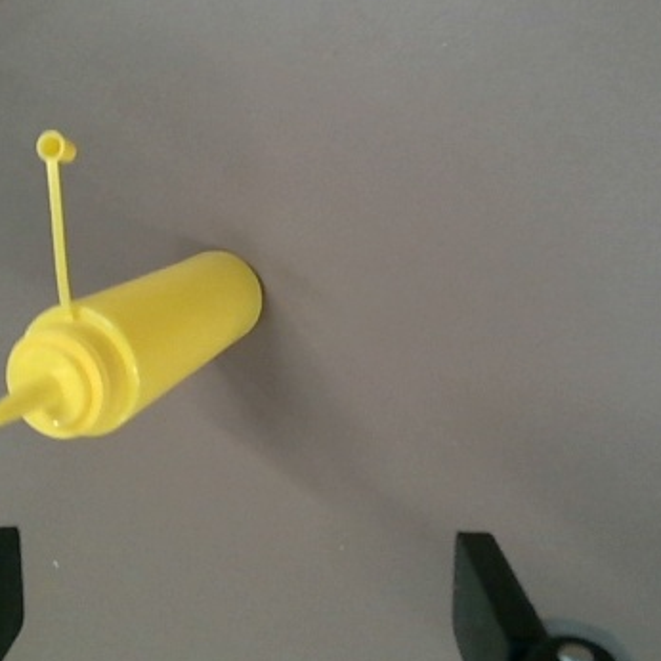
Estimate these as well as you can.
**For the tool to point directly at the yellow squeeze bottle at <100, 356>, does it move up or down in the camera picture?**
Up, toward the yellow squeeze bottle at <100, 356>.

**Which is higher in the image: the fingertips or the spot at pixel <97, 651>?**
In the image, the fingertips appear higher than the spot at pixel <97, 651>.

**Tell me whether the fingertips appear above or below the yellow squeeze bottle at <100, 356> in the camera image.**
The fingertips appear below the yellow squeeze bottle at <100, 356> in the camera image.

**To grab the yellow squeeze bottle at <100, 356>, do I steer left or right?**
The yellow squeeze bottle at <100, 356>? left.

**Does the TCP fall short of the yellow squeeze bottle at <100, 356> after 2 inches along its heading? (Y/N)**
Y

